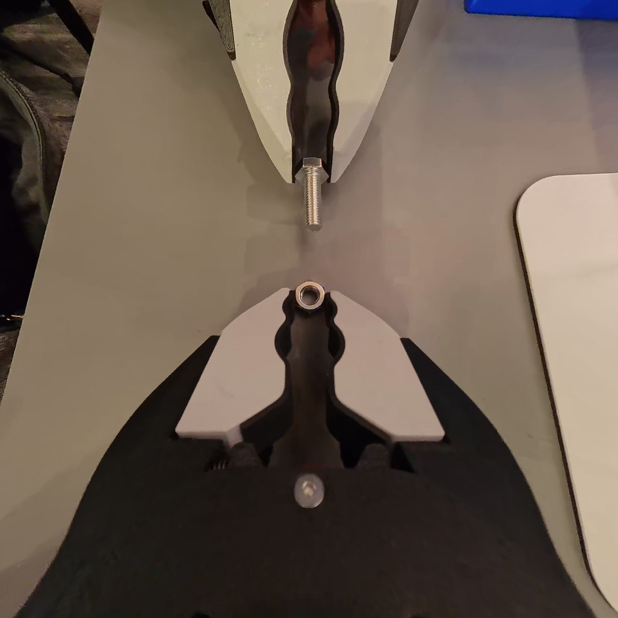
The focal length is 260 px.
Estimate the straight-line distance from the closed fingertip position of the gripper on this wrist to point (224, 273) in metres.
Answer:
0.052

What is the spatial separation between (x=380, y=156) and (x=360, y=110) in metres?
0.047

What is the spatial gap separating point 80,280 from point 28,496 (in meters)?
0.114

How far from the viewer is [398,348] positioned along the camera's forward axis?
0.298 feet

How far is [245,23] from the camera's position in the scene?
107mm

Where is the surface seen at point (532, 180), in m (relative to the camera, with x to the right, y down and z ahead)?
(0.139, -0.080, 0.161)

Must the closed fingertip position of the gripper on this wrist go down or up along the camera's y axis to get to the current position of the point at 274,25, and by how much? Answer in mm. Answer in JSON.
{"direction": "up", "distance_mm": 110}

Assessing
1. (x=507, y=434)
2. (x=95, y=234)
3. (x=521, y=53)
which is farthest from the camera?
(x=521, y=53)

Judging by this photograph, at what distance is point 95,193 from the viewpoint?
164 millimetres

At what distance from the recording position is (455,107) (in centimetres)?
17.3

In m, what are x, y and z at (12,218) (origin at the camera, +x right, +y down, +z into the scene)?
(-0.229, -0.070, 0.200)

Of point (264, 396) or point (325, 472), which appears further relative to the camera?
point (264, 396)

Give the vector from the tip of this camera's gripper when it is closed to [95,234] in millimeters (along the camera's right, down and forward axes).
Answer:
(-131, -38, 14)

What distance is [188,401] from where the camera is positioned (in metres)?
0.071

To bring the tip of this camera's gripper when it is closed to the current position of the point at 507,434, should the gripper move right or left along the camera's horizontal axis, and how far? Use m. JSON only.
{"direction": "right", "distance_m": 0.101}

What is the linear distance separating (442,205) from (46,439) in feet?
0.843

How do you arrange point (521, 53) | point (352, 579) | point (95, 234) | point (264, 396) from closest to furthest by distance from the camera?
1. point (352, 579)
2. point (264, 396)
3. point (95, 234)
4. point (521, 53)

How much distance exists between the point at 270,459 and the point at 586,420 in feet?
0.526

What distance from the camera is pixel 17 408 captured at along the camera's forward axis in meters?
0.139

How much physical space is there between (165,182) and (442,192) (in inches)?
6.88

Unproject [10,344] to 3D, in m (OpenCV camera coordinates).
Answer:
(-0.219, 0.026, 0.190)

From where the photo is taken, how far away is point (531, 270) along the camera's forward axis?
5.75 inches

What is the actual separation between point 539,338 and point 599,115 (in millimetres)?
159

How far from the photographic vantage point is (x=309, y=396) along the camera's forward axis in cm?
13.8

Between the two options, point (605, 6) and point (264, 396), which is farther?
point (605, 6)

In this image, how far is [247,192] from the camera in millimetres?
163

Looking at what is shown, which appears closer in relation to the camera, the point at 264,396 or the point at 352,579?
the point at 352,579
